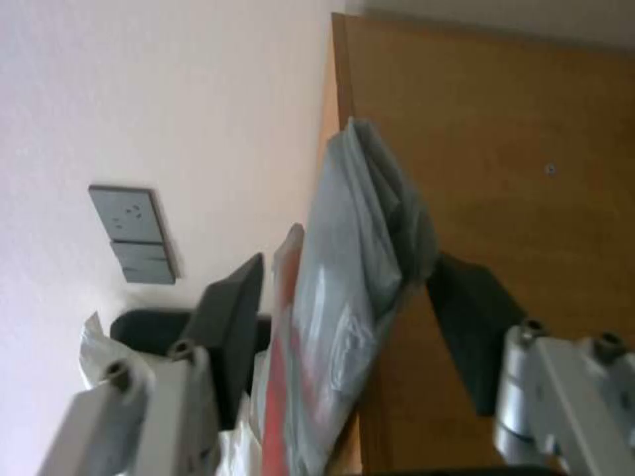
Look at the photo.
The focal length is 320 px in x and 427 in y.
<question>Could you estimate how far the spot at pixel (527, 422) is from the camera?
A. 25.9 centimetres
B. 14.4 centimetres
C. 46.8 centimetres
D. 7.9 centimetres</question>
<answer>D.</answer>
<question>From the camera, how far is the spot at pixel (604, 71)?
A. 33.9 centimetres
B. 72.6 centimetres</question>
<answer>A.</answer>
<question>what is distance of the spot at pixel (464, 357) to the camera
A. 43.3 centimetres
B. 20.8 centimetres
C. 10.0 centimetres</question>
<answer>C.</answer>
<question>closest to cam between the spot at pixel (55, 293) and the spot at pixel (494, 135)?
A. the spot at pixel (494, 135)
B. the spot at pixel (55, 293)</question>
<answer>A.</answer>
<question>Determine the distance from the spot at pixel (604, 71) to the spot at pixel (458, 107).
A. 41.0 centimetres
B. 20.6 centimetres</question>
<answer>B.</answer>
